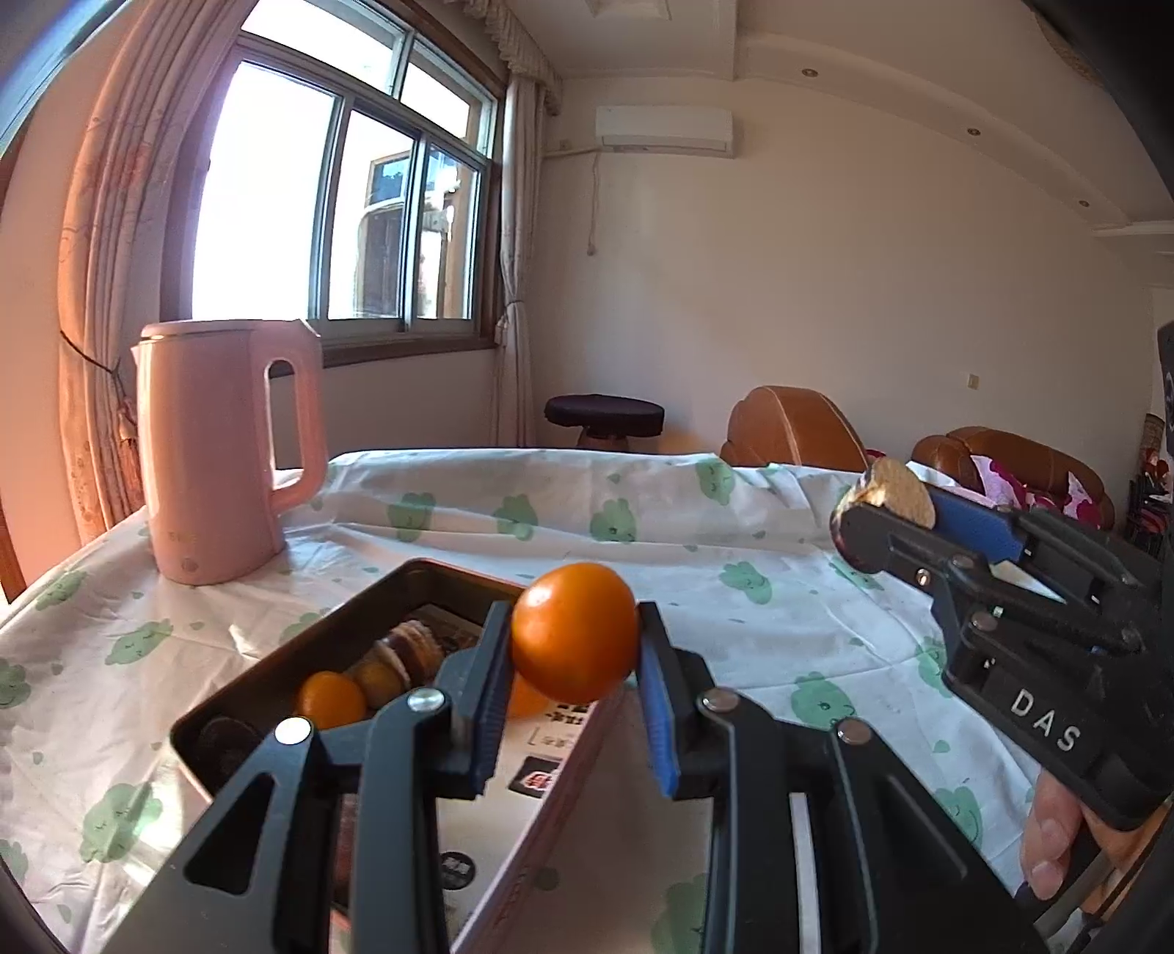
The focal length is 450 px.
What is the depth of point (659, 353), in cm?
240.3
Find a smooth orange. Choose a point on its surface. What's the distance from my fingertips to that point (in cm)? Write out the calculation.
Where the fingertips would meet: pixel (573, 619), depth ≈ 13.1 cm
Smooth orange: pixel (577, 624), depth ≈ 10.1 cm
Ahead = object depth - fingertip depth = 10.1 - 13.1 = -3.0 cm
Right of the fingertips ≈ 0.1 cm
Down from the fingertips ≈ -0.7 cm
Straight-line distance = √(ahead² + right² + down²) = √((-3.0)² + 0.1² + (-0.7)²) = 3.1 cm
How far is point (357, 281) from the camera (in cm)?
138.3
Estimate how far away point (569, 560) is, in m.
0.375
